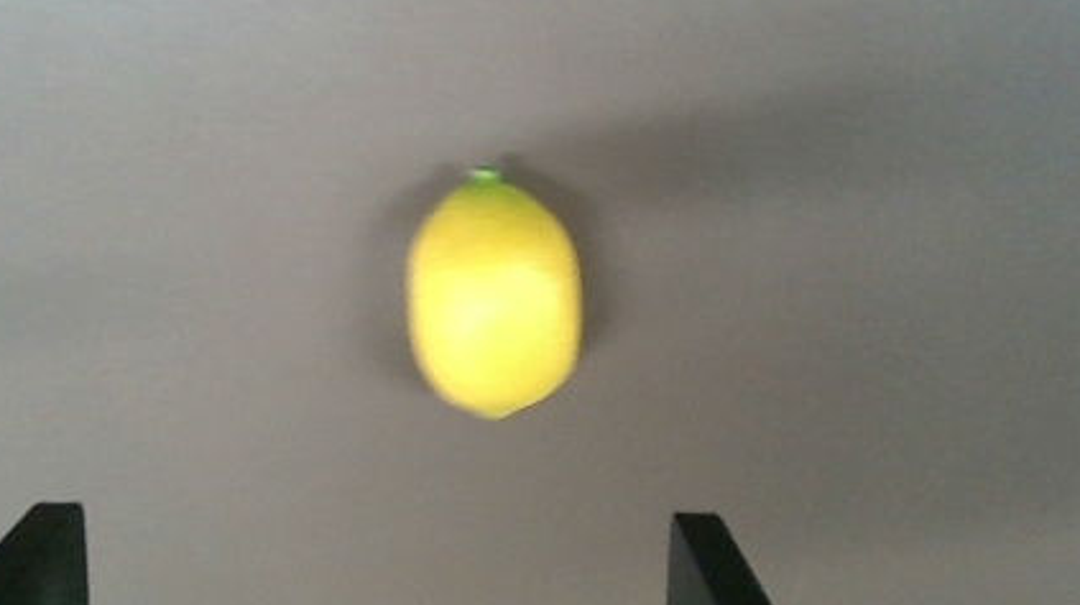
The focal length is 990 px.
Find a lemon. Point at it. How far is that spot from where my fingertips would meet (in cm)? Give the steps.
Where the fingertips would meet: at (379, 561), depth ~ 16.4 cm
Lemon: at (494, 276), depth ~ 34.7 cm
Forward = object depth - fingertip depth = 34.7 - 16.4 = 18.3 cm
Right of the fingertips ~ 2.9 cm
Down from the fingertips ~ -3.1 cm
Distance = sqrt(forward**2 + right**2 + down**2) = sqrt(18.3**2 + 2.9**2 + (-3.1)**2) = 18.8 cm
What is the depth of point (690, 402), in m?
0.415
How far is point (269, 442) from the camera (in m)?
0.424
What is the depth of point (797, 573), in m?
0.434
